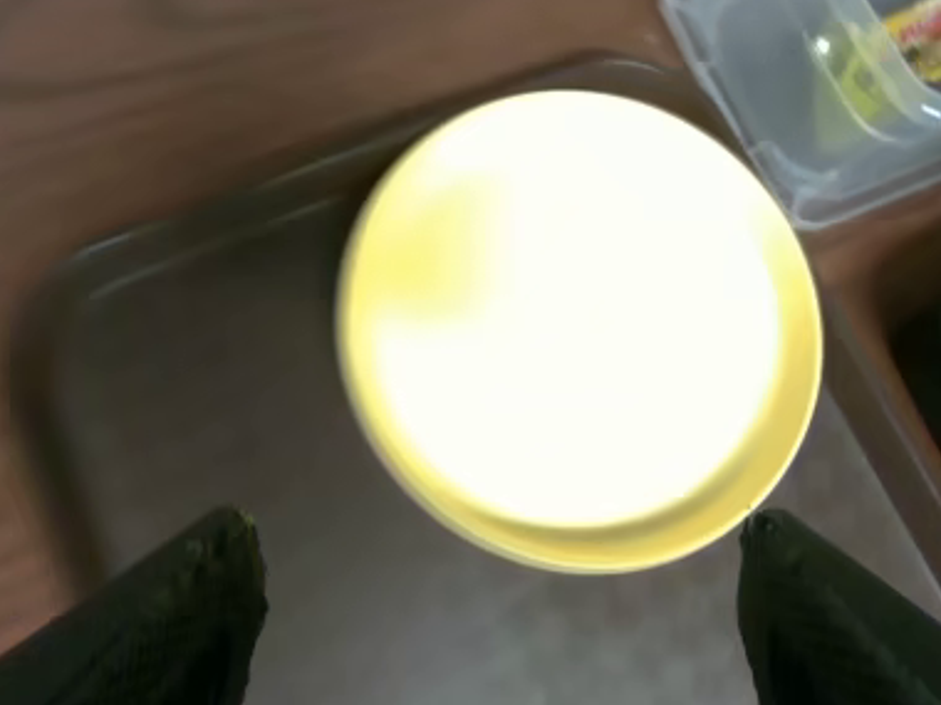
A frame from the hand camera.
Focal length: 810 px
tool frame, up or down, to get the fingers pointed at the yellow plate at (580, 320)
Down

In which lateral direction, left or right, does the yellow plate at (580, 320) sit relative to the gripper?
Right

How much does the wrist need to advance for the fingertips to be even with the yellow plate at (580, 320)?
21.1 centimeters

